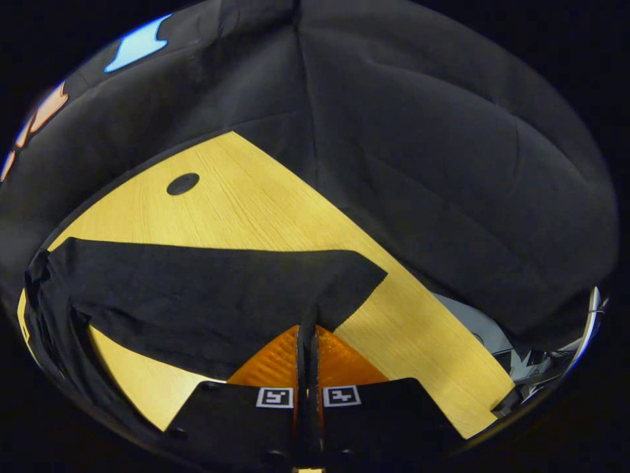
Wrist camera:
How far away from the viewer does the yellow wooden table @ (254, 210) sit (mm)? 210 mm from the camera.
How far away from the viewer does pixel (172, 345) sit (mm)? 118 mm from the camera.
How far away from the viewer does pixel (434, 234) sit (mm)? 673 mm from the camera.
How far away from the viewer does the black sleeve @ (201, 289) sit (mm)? 154 mm from the camera.
